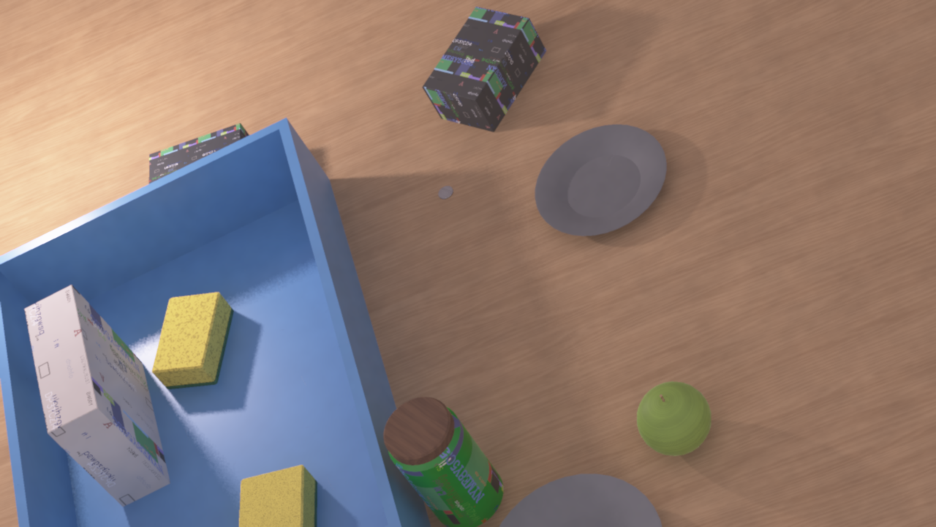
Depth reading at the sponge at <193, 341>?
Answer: 2.34 m
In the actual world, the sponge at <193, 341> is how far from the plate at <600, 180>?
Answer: 0.50 m
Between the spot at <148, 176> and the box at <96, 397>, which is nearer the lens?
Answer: The box at <96, 397>
